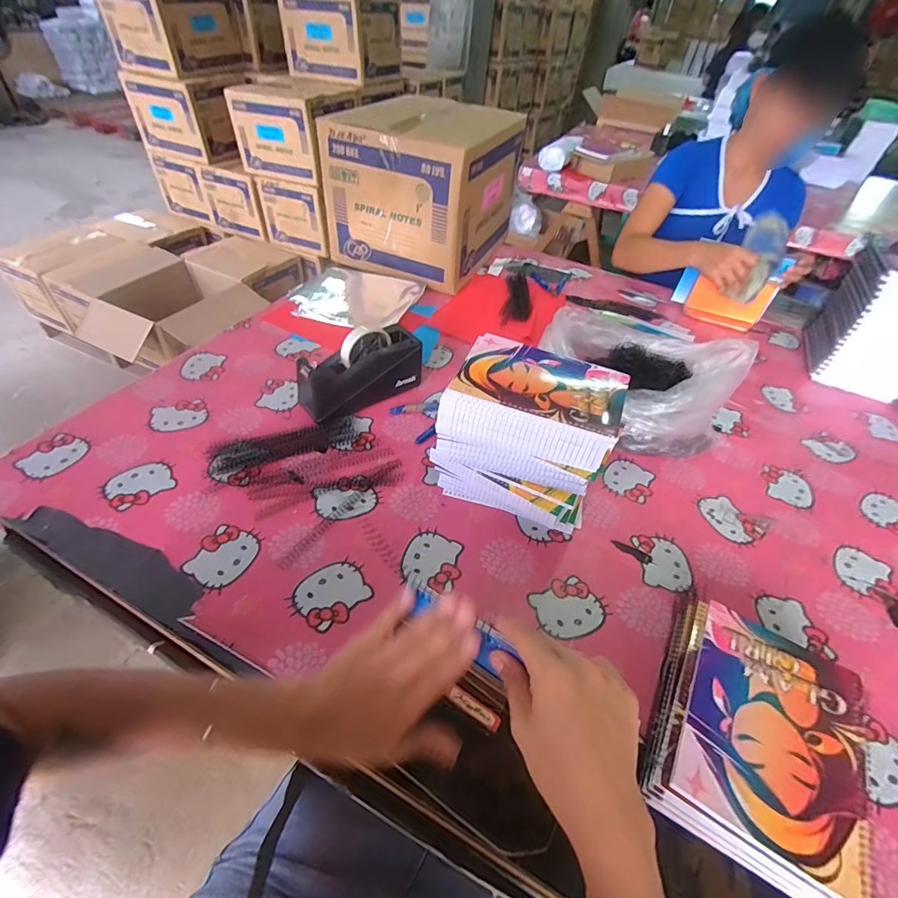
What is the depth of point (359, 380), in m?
0.684
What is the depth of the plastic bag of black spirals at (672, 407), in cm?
75.2
